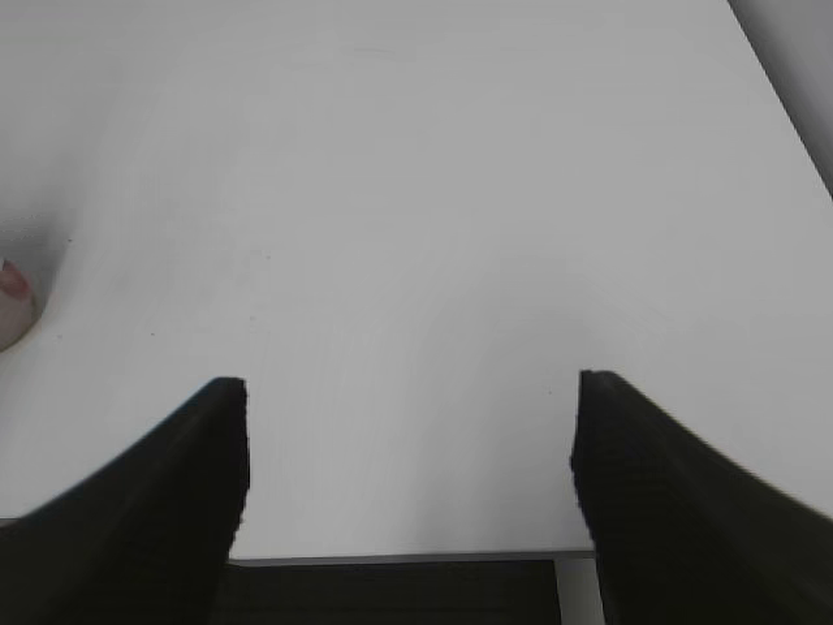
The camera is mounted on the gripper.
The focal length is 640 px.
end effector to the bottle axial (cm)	28
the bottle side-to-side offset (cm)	left by 25
